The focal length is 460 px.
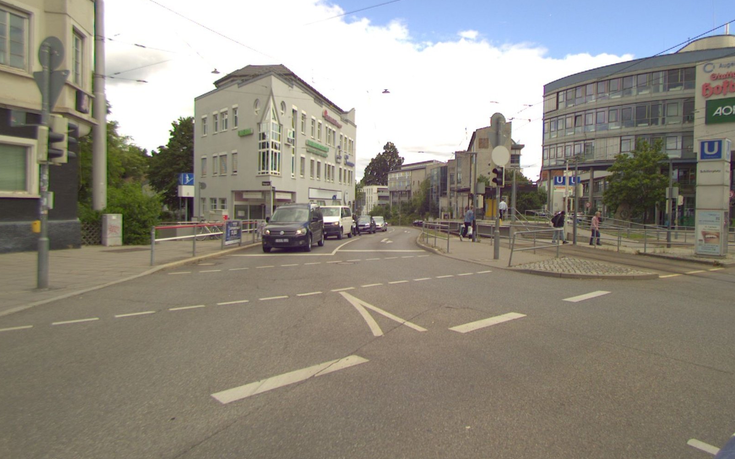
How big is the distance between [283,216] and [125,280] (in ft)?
33.6

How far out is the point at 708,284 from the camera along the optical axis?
8.98m

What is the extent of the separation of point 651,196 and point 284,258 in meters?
44.0

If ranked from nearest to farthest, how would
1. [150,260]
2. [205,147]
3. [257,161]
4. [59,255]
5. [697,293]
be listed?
[697,293] < [150,260] < [59,255] < [257,161] < [205,147]

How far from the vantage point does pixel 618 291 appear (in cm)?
818

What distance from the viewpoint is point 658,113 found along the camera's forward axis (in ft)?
158

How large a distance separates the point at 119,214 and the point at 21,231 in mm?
3642

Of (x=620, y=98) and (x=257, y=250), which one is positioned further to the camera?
(x=620, y=98)

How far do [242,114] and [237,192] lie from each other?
221 inches

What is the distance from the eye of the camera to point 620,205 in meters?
44.9

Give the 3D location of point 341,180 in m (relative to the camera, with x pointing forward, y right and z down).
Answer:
(46.63, -2.63, -4.83)

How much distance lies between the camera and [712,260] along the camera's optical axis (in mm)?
13416

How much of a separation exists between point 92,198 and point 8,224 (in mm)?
4113

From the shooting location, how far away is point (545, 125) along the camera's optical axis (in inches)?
2401

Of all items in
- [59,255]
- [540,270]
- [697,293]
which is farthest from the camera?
[59,255]

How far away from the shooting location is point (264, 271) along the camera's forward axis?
10746 mm

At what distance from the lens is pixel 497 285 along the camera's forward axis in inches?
347

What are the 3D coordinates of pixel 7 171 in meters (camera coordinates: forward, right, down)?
(14.39, -11.12, -1.73)

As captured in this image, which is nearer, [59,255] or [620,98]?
[59,255]

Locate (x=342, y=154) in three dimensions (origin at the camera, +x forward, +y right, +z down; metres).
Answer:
(46.35, -2.58, -7.33)

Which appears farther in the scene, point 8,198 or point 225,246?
point 225,246

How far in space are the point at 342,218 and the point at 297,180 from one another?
9.43 m

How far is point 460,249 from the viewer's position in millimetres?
16140
